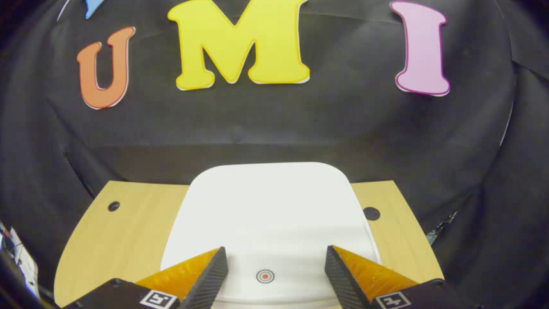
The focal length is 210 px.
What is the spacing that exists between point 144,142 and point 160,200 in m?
0.220

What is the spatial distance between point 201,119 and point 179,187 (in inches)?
11.87

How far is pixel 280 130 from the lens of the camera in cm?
52.7

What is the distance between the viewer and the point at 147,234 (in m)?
0.462

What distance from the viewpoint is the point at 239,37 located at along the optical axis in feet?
1.300

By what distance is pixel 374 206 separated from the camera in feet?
1.765

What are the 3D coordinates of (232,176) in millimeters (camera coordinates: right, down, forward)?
(-55, 33, 262)

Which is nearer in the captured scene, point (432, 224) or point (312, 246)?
point (312, 246)

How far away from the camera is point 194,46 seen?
1.347 ft

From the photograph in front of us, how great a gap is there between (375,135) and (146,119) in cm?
65.5

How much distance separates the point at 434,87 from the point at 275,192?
48.3 centimetres

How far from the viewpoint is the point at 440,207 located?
61.7cm

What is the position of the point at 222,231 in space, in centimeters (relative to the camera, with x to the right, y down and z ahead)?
(-5.2, 8.6, 18.6)

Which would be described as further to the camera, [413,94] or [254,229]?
[413,94]

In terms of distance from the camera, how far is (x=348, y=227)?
0.185m

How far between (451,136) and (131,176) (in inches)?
44.82

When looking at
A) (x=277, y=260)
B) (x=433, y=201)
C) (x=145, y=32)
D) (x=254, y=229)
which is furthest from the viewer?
(x=433, y=201)

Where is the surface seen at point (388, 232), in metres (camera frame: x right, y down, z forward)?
(0.304, 0.232, 0.449)

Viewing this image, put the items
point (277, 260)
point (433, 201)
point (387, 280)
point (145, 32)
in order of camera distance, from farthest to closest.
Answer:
point (433, 201) → point (145, 32) → point (277, 260) → point (387, 280)

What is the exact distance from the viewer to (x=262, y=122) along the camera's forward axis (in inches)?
20.45

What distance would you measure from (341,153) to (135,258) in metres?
0.663

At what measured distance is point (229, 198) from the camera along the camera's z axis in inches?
9.03

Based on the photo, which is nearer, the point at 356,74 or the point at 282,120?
the point at 356,74
